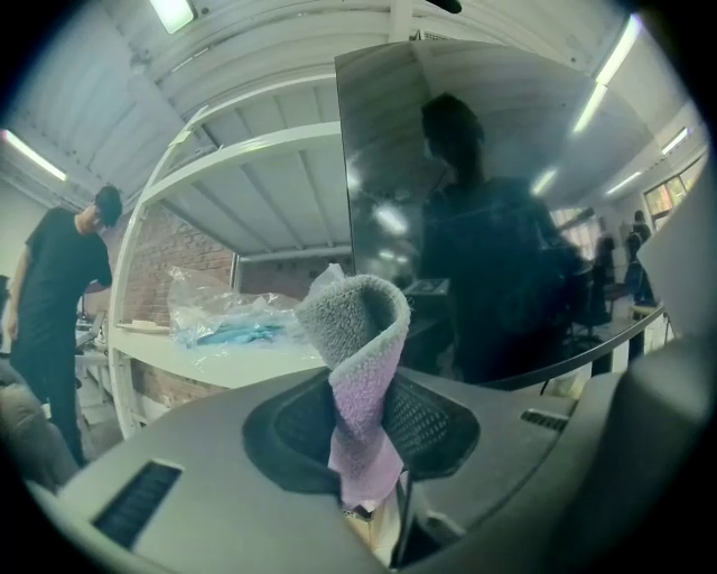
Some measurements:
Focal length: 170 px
Which of these is closer to the viewer: the TV screen at x=493, y=225 or the cloth at x=361, y=371? Tell me briefly.
Closer: the cloth

Which is the far one, the surface at x=481, y=358 or the surface at x=378, y=295? Answer in a sentence.
That would be the surface at x=481, y=358.

What is the true 3D distance from the cloth at x=361, y=371 to the TV screen at x=493, y=225 in inches? Tell me briefly.
Best guess: 6.7 inches.

Distance of the surface at x=337, y=359 from the lens in inches? Answer in a sentence.
I'd say 3.8 inches.

Tell me the distance between the camera and the surface at x=224, y=256. Answer in inches. Tell me briefly.
Maybe 35.7 inches.

please estimate depth for the surface at x=370, y=312
Answer in inches. Tell me briefly.
3.9 inches or so.

How far from the camera would you say the surface at x=401, y=424 is in inches? Tell me briefly.
3.2 inches or so.

Calculate the distance from the surface at x=401, y=424 to the surface at x=370, y=312. Answer in inches. Tell me briefly.
~2.8 inches

